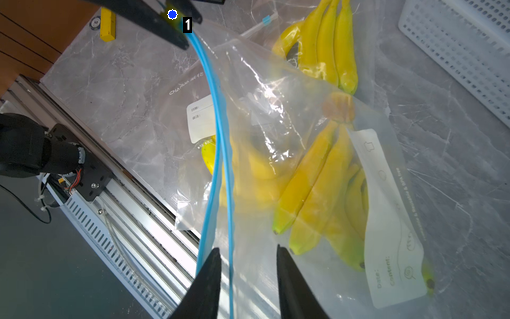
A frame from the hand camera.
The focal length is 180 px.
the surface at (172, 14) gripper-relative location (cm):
left: 4, up: 11 and forward: 4
